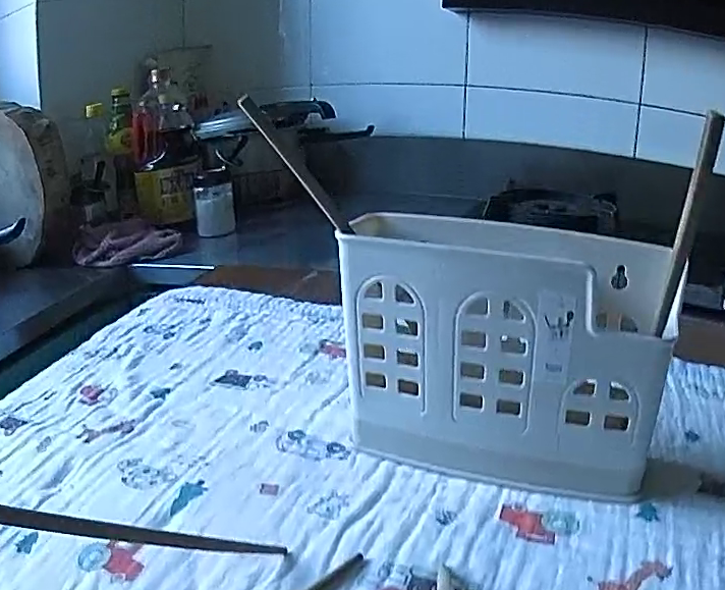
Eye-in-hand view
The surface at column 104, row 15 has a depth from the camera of 112 cm.
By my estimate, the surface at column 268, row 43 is 130 cm from the camera.
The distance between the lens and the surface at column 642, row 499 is 33 cm.
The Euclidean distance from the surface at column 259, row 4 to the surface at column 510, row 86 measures 57 cm.
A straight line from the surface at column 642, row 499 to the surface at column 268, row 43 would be 124 cm long.
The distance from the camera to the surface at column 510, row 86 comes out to 114 cm.
